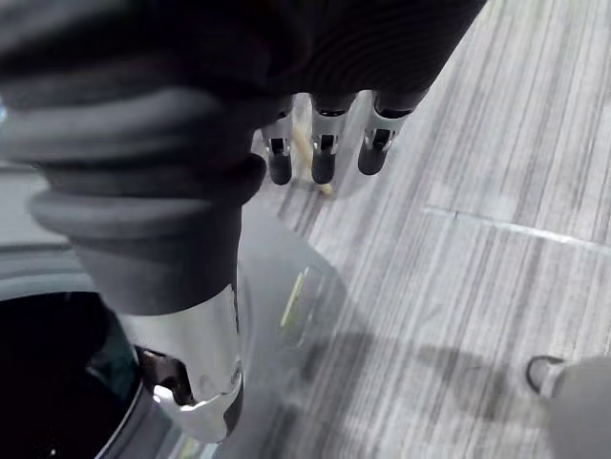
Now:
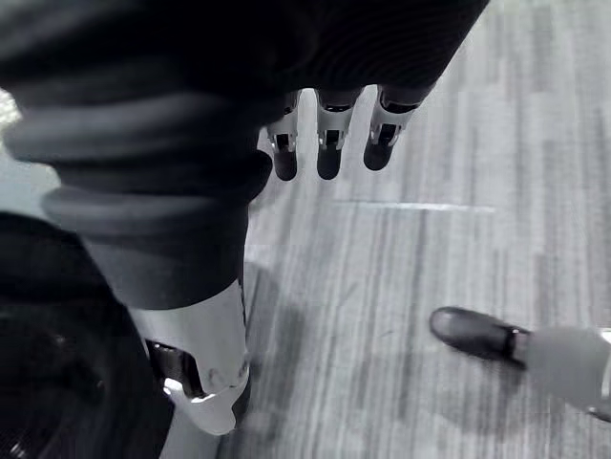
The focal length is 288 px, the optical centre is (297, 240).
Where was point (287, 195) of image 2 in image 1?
[369, 190]
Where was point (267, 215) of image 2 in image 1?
[342, 208]
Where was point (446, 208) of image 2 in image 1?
[569, 241]
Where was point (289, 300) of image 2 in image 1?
[357, 307]
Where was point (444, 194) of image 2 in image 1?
[569, 224]
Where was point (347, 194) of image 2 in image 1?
[446, 202]
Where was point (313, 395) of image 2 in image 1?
[374, 415]
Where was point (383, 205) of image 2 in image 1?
[489, 222]
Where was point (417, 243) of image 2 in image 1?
[526, 275]
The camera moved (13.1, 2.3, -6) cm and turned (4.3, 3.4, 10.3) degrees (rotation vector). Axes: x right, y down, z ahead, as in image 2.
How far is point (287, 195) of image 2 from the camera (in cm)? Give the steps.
Match in image 1: (369, 190)
Lens distortion: small
With the camera's turn undone = (369, 190) rotated by (-4.3, -3.4, -10.3) degrees = (343, 202)
Parallax in x = 343 - 287 = 56 px
Pixels from centre = 343 - 297 = 46 px
Depth = (focal length * move right - pixels from centre * move ahead) / parallax = (288 * 13.1 - 46 * (-6)) / 56 = (3772.8 - (-276)) / 56 = 4048.8 / 56 = 72.3 cm
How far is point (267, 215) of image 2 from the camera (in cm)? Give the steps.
Match in image 1: (342, 208)
Lens distortion: small
With the camera's turn undone = (342, 208) rotated by (-4.3, -3.4, -10.3) degrees = (320, 224)
Parallax in x = 320 - 267 = 53 px
Pixels from centre = 320 - 297 = 23 px
Depth = (focal length * move right - pixels from centre * move ahead) / parallax = (288 * 13.1 - 23 * (-6)) / 53 = (3772.8 - (-138)) / 53 = 3910.8 / 53 = 73.8 cm
